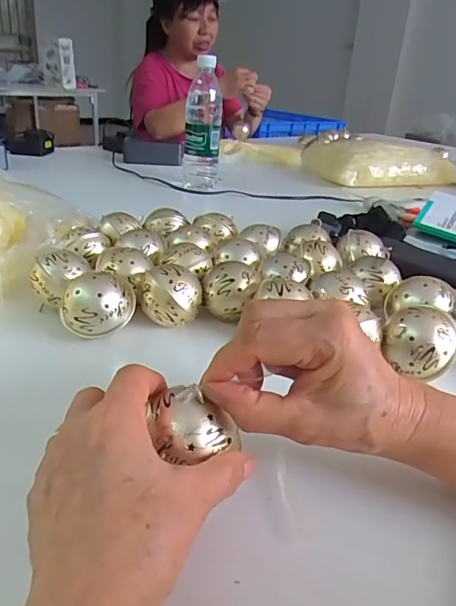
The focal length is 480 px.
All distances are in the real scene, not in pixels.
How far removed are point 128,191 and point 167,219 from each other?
47.4cm

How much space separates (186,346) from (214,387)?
175 millimetres

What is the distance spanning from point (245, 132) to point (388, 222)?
953 mm

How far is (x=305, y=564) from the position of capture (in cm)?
24.2

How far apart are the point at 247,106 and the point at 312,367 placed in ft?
4.540

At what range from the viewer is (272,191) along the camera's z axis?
1107 mm

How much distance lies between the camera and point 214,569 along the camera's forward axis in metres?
0.229

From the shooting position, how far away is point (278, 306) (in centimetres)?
24.8

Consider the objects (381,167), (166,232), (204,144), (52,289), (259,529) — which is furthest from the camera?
(381,167)

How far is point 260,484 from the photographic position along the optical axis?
273mm

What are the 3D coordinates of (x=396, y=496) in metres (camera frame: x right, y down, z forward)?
(0.095, 0.109, 0.276)

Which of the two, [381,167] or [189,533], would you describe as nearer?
[189,533]

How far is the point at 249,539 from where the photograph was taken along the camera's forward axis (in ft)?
0.807

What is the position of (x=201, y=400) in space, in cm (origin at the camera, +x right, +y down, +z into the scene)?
(-1.4, 5.1, 25.4)

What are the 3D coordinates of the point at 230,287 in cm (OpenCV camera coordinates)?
(0.2, -1.4, 41.5)

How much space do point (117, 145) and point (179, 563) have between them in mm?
1149

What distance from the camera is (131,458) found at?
0.643 feet

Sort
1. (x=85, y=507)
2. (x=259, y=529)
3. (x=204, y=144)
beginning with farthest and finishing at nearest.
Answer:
1. (x=204, y=144)
2. (x=259, y=529)
3. (x=85, y=507)

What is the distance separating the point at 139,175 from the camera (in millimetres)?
962

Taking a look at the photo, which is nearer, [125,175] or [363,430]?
[363,430]

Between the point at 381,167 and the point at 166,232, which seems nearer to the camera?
the point at 166,232

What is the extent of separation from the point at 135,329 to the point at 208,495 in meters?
0.220

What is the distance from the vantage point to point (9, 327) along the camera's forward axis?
1.332ft
